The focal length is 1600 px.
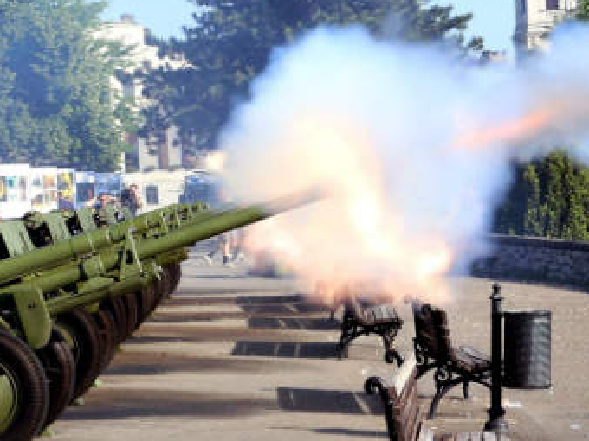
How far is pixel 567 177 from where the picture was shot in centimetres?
3531

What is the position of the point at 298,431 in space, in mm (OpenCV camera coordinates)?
(26, 1507, 11501)

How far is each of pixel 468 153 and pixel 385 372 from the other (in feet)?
7.65

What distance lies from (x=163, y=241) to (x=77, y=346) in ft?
3.80

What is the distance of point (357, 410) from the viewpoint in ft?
41.3

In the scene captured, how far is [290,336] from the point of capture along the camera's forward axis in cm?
1902

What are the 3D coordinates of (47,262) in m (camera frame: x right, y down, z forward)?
(-1.78, 0.30, 11.43)

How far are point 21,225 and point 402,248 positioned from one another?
29.6 ft

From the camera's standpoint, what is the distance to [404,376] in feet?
27.4

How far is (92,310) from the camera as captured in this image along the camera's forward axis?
42.6 ft

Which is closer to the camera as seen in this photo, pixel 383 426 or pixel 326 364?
pixel 383 426

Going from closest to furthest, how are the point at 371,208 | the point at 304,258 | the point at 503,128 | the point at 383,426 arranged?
the point at 383,426, the point at 503,128, the point at 371,208, the point at 304,258

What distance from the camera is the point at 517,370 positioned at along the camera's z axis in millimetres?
9575

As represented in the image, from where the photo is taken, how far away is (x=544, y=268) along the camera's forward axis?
101ft

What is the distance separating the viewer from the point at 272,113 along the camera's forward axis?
18816 millimetres

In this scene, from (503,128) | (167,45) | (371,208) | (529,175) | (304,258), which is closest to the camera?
(503,128)

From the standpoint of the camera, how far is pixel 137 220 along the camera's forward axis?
1513cm

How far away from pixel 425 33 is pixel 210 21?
10158mm

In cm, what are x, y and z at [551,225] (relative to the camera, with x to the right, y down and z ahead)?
(561, 10, 3564)

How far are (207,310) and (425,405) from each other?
10684 millimetres

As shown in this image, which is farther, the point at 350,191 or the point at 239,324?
the point at 239,324

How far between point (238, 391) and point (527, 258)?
19.1 meters
